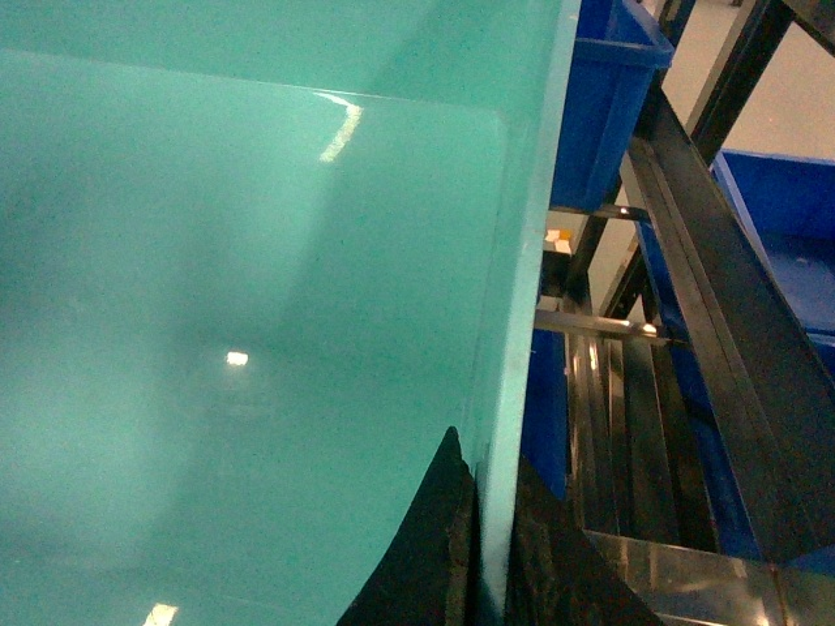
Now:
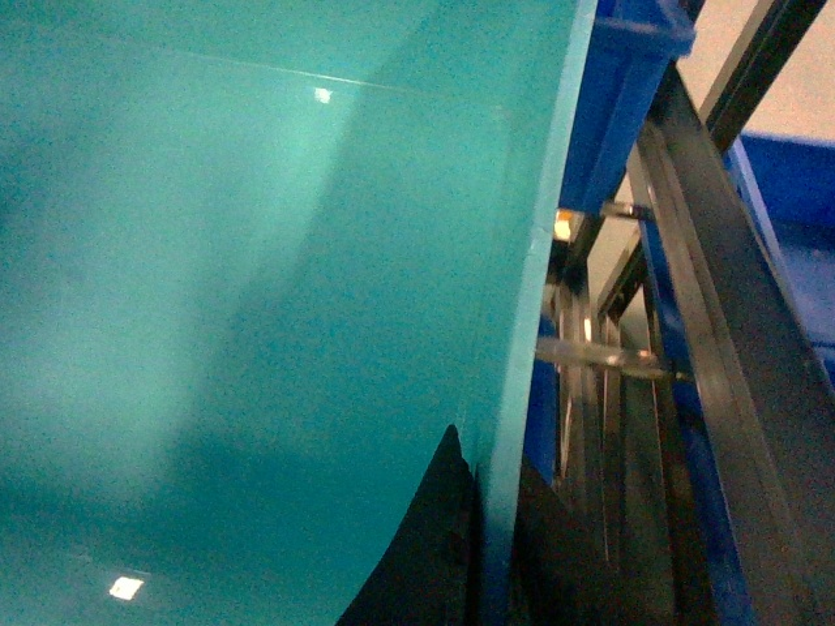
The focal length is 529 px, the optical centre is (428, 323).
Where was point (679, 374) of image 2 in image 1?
[677, 340]
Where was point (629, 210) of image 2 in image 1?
[624, 211]
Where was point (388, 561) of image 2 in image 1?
on the gripper
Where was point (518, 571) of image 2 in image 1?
on the gripper
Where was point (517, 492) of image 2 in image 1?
on the gripper
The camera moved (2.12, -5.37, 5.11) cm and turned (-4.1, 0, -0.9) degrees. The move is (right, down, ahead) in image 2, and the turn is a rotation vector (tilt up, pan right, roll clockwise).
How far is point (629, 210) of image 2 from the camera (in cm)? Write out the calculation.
Match in image 1: (624, 211)
Lens distortion: small
Corrected for the turn = (624, 211) rotated by (4.1, 0, 0.9) degrees = (630, 174)
Parallax in y = 174 - 210 = -36 px
Pixels from centre = 174 - 323 = -149 px
Depth = (focal length * move down - pixels from centre * move ahead) / parallax = (529 * (-5.37) - (-149) * 5.11) / (-36) = (-2840.73 - (-761.39)) / (-36) = -2079.34 / (-36) = 57.8 cm
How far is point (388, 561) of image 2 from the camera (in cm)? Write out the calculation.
Match in image 1: it moves with the camera, so can't triangulate
Estimated depth ~ 6.8 cm
